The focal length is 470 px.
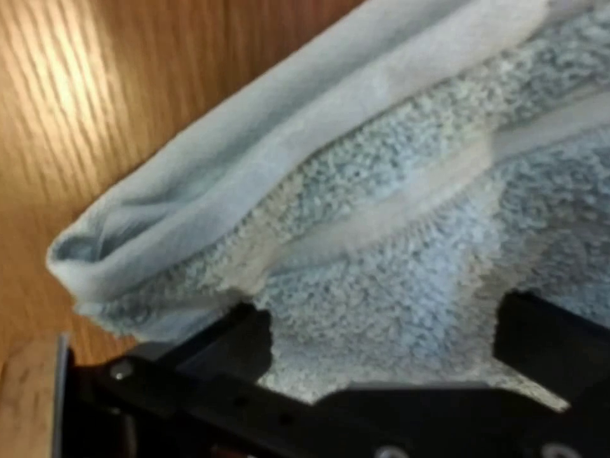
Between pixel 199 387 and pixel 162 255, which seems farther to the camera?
pixel 162 255

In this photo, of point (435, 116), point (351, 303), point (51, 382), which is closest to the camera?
point (51, 382)

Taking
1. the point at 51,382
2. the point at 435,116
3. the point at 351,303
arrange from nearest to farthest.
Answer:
the point at 51,382 < the point at 435,116 < the point at 351,303

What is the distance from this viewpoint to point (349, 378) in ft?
0.479

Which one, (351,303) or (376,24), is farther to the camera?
(351,303)

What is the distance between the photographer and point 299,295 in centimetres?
13.0

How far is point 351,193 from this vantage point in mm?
117

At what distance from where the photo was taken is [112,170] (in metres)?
0.118

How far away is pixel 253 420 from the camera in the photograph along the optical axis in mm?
77

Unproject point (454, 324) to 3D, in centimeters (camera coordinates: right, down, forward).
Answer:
(4.3, 2.8, 13.6)

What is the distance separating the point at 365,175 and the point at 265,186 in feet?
0.080

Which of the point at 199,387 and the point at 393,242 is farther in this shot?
the point at 393,242

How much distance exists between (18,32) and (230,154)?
0.171ft

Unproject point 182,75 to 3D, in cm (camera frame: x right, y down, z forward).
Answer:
(-2.8, -3.6, 10.8)

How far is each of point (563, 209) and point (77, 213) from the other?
127 millimetres

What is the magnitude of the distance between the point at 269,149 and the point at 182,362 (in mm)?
52

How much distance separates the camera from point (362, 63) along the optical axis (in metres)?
0.104

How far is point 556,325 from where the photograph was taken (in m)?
0.116

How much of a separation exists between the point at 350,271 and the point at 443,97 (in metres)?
0.049

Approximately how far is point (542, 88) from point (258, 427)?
0.095 meters

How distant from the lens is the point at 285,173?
0.114 m

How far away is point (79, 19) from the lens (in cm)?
9.9

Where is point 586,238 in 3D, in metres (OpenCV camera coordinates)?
(0.074, 0.003, 0.126)
